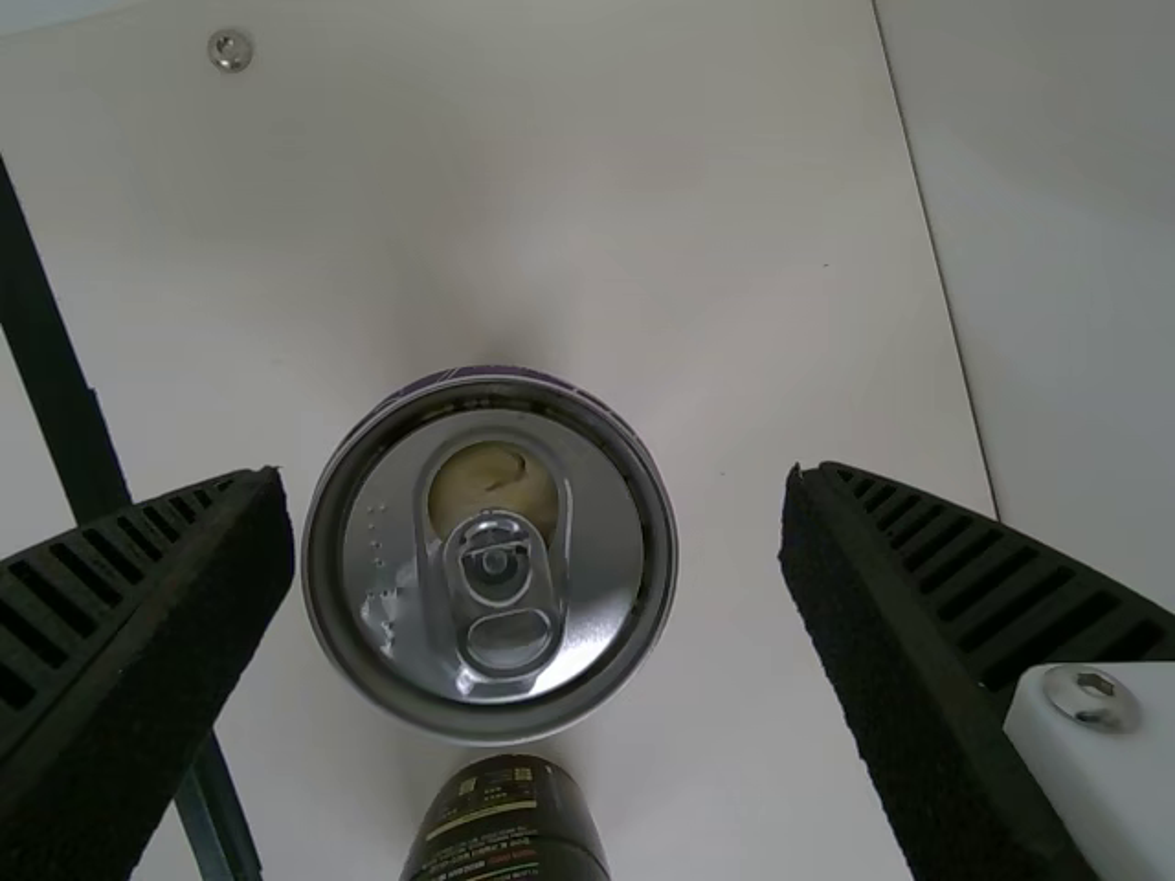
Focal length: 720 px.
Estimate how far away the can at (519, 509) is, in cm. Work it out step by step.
Actual span ≈ 5.4 cm
Opposite edges: (388, 708), (594, 398)
Span in pixels = √((594 − 388)² + (708 − 398)²) = 372 px
Distance = focal length × actual span ÷ span in pixels = 720 × 5.4 ÷ 372 = 10.5 cm
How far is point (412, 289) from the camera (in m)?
0.246
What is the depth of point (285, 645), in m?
0.249
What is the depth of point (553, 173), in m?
0.249
